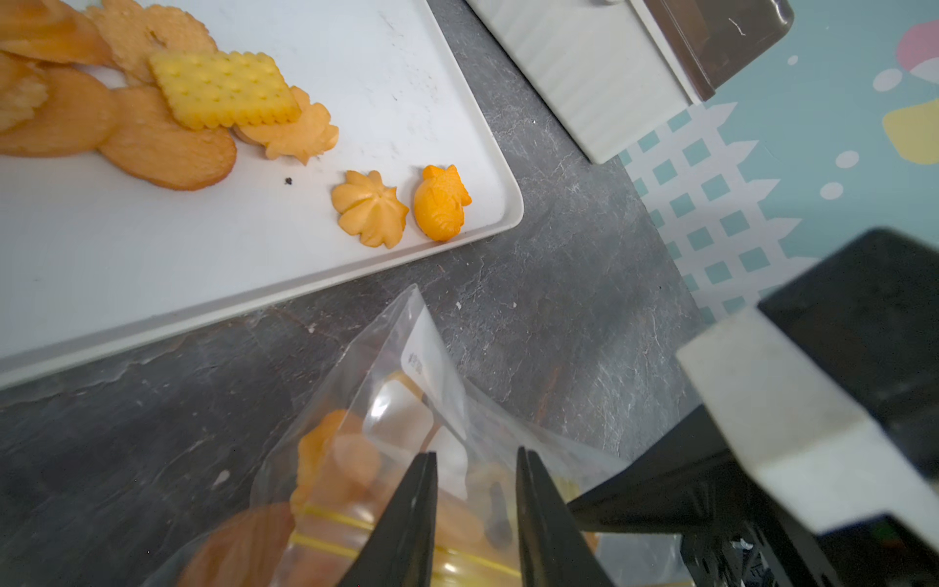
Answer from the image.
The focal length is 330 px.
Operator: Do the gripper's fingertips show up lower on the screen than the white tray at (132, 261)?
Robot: yes
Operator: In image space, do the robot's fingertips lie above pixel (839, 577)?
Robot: yes
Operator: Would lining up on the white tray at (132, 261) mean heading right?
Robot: no
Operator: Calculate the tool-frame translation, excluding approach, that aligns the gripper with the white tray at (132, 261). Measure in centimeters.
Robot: left by 12 and up by 4
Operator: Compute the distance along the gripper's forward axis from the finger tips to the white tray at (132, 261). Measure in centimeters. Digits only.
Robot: 4
